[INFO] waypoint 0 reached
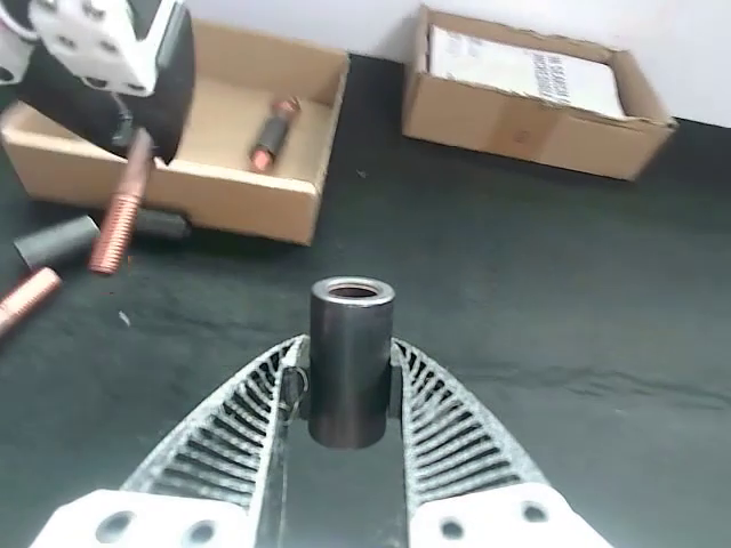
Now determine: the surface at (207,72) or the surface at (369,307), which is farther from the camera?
surface at (207,72)
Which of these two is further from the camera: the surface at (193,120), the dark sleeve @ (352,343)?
surface at (193,120)
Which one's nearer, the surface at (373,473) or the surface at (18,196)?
surface at (373,473)
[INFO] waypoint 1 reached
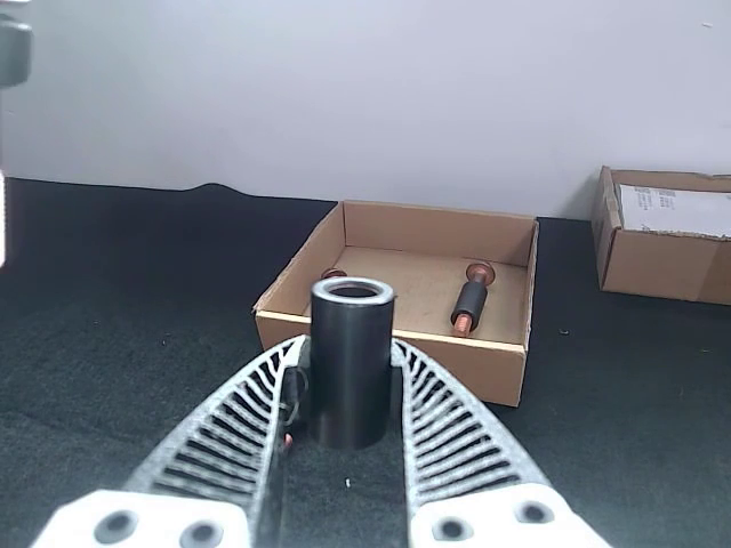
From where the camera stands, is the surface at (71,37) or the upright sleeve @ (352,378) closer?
upright sleeve @ (352,378)
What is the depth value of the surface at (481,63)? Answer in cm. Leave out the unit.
43.3
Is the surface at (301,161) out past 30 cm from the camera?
yes
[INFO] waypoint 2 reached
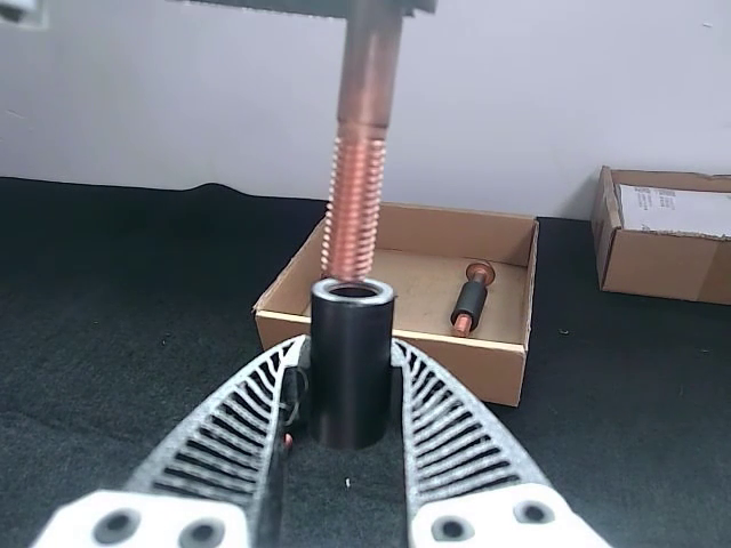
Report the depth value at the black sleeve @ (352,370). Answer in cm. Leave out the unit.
11.3
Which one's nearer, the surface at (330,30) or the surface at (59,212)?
surface at (330,30)
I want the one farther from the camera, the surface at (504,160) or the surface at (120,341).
surface at (504,160)
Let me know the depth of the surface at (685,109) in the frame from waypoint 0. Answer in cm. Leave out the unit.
50.3
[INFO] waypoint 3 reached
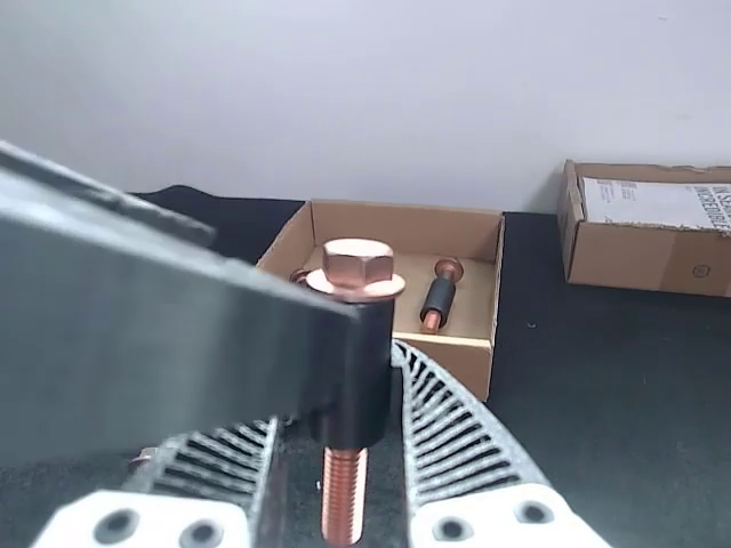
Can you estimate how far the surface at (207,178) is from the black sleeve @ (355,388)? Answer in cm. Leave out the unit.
47.7
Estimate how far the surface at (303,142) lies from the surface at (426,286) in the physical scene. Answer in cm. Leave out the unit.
20.6
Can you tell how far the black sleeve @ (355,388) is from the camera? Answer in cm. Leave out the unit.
11.4
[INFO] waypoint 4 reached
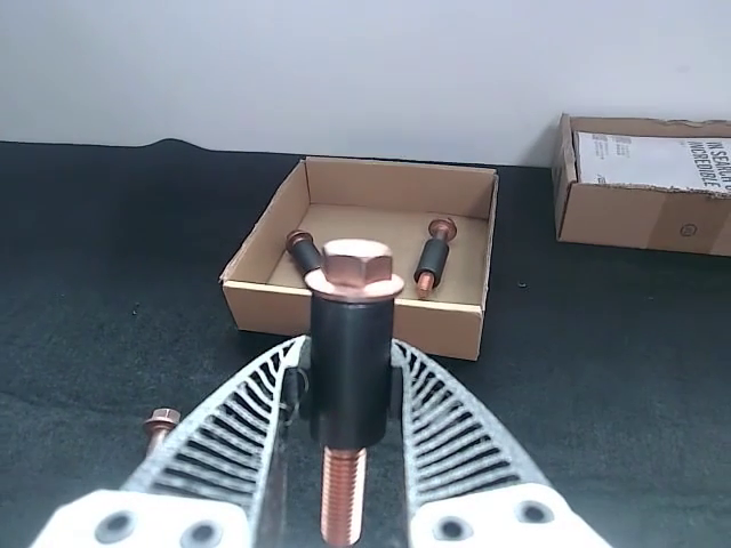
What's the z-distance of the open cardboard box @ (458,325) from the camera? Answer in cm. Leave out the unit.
33.9
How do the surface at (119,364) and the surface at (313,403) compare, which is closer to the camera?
surface at (313,403)
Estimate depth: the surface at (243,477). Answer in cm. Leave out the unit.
8.9
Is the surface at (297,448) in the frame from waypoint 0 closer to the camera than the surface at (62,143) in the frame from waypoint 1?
yes
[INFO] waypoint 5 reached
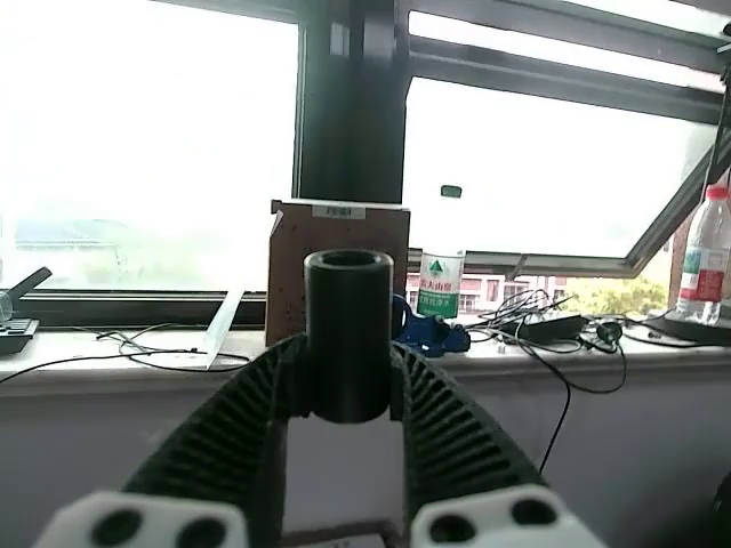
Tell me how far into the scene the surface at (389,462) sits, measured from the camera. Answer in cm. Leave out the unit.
71.6
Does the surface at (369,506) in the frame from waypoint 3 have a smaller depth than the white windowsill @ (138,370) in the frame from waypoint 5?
yes
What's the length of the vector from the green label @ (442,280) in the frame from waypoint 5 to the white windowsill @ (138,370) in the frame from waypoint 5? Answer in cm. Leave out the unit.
41.6
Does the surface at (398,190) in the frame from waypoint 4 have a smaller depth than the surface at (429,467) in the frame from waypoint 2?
no
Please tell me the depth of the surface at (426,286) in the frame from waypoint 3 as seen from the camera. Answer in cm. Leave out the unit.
38.7
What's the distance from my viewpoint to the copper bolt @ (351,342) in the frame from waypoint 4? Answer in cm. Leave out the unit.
11.2
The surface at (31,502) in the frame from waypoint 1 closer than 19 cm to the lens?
no
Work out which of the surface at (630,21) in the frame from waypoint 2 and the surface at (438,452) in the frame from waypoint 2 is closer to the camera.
surface at (438,452) in the frame from waypoint 2
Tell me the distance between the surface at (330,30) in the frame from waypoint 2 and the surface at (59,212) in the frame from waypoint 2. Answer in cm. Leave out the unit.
38.0
